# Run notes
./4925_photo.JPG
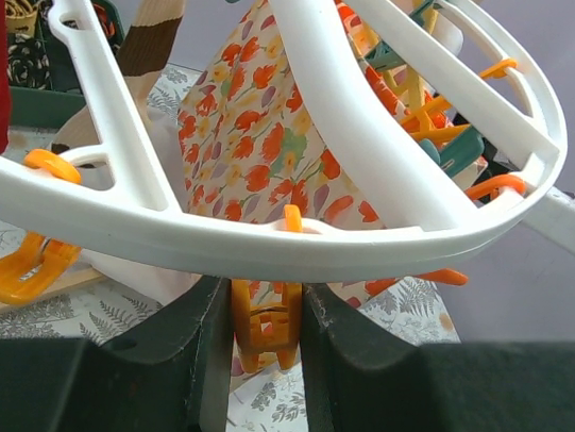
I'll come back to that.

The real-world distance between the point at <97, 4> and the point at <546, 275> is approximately nine hundred fifty-one millimetres.
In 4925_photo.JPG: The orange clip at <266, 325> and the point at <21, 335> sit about four hundred fifty-six millimetres from each other.
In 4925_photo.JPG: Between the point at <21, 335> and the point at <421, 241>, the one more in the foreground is the point at <421, 241>.
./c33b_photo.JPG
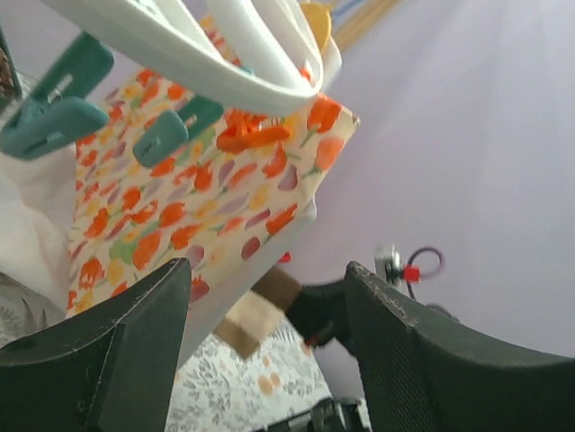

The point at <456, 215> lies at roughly nine hundred eight millimetres from the camera.
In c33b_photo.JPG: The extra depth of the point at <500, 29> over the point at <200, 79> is seven hundred ninety-one millimetres.
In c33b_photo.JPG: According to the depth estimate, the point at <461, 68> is nine hundred sixty-three millimetres from the camera.
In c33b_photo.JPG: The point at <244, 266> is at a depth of three hundred sixty-three millimetres.
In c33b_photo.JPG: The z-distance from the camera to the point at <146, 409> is one hundred millimetres.
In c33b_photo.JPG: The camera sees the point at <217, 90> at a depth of one hundred fifty-six millimetres.
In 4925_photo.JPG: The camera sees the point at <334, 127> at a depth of one hundred forty millimetres.
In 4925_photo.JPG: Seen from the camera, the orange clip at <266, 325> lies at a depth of one hundred twenty millimetres.
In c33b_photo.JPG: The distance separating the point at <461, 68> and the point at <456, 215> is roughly three hundred forty millimetres.
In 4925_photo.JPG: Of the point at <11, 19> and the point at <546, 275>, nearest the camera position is the point at <11, 19>.
